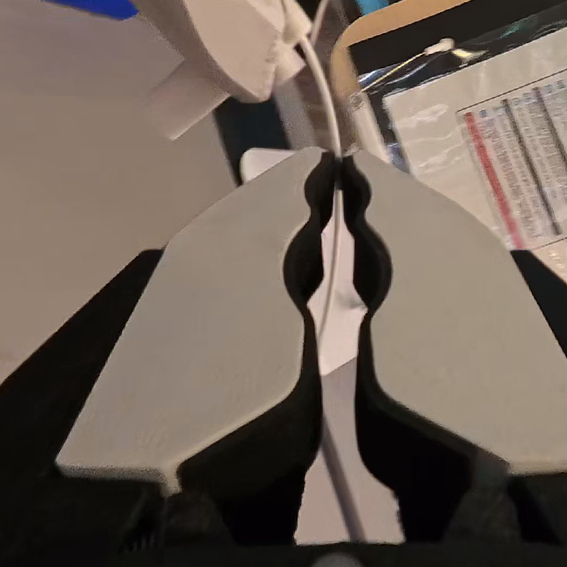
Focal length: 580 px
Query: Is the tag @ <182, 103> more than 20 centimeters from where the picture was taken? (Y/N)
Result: N
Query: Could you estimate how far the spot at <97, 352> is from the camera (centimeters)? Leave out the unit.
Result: 8.4
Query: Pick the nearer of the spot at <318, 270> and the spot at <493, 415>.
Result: spot at <493, 415>
